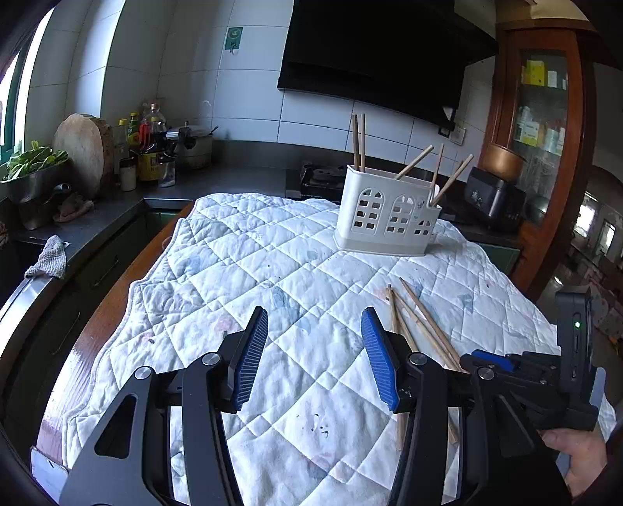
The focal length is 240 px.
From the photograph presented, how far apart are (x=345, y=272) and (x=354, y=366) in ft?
0.549

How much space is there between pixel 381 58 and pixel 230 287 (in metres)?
1.097

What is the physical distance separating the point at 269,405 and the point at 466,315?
0.310m

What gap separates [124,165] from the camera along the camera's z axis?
56.8 cm

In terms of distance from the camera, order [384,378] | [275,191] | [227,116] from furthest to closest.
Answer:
[227,116]
[275,191]
[384,378]

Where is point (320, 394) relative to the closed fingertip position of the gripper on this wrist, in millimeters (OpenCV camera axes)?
(5, 93, 58)

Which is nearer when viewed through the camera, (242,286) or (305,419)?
(305,419)

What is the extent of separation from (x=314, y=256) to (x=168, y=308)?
23.6 centimetres

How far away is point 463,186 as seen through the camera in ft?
3.930

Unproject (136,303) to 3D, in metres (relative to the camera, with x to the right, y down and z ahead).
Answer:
(-0.213, 0.062, 0.225)

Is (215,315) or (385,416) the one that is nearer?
(385,416)

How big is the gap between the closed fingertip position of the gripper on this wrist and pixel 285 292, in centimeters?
18.0

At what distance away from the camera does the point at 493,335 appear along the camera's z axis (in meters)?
0.273

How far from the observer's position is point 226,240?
1.286ft

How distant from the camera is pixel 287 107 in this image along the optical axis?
0.955 metres

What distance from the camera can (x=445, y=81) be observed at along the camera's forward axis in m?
0.832

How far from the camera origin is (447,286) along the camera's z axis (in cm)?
37.3

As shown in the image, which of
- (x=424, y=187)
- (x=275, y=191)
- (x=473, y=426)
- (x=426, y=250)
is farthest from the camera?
(x=275, y=191)

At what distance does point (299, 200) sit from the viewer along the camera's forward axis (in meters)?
0.700

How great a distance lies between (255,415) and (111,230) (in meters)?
0.554

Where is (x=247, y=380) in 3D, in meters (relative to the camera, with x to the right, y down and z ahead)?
(-0.024, 0.047, 0.077)

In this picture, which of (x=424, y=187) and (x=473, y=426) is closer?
(x=473, y=426)

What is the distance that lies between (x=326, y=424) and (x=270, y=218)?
414mm

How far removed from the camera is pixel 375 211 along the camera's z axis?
15.51 inches

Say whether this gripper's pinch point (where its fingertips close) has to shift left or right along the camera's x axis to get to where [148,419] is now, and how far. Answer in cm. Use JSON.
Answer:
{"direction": "left", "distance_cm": 4.8}

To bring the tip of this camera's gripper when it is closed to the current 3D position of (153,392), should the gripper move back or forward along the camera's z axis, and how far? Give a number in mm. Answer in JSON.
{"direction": "back", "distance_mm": 75}

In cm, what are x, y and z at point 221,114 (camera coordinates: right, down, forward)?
(-43.3, -64.2, 93.0)
